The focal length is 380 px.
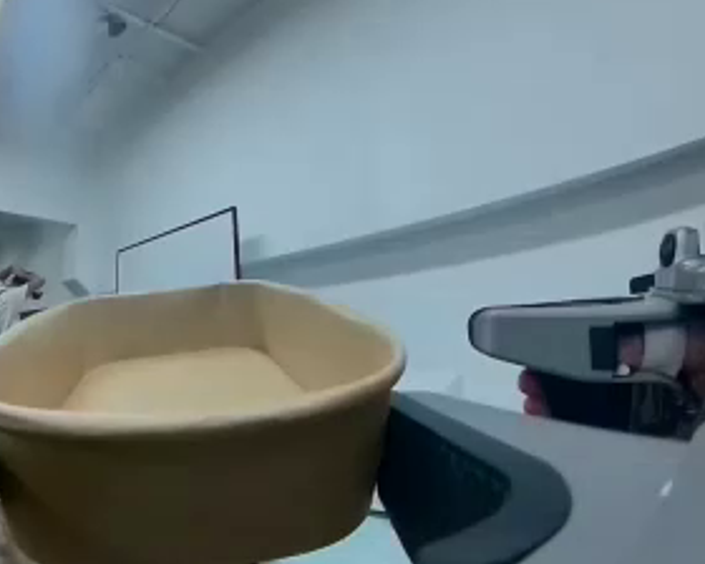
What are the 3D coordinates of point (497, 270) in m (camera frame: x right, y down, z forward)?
(0.532, -0.033, 1.484)

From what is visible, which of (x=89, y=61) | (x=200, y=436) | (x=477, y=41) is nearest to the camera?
(x=200, y=436)

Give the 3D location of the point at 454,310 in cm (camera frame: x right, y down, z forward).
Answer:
(38.9, 11.2, 155.8)

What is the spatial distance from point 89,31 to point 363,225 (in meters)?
2.459

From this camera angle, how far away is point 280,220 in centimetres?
182.3

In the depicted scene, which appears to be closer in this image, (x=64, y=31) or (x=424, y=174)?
(x=424, y=174)

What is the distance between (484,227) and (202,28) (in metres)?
2.191

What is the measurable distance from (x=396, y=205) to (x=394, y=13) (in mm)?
878

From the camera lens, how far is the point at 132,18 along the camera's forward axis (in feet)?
5.680

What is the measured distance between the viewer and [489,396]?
57.90 inches

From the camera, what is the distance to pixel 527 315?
0.203 meters

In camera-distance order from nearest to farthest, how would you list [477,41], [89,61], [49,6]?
[477,41]
[49,6]
[89,61]

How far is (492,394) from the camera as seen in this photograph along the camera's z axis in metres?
1.468

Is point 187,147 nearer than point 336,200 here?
No

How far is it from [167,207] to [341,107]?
141.6 cm

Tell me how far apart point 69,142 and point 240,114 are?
7.145ft

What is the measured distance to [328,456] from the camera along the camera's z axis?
7.3cm

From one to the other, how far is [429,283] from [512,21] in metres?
1.041

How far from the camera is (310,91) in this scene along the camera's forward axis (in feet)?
5.776

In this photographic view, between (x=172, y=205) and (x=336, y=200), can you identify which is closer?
(x=336, y=200)

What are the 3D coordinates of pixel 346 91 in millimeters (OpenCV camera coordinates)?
(16, -861, 1666)

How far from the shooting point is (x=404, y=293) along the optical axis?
166.2 centimetres

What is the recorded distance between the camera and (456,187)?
4.654ft
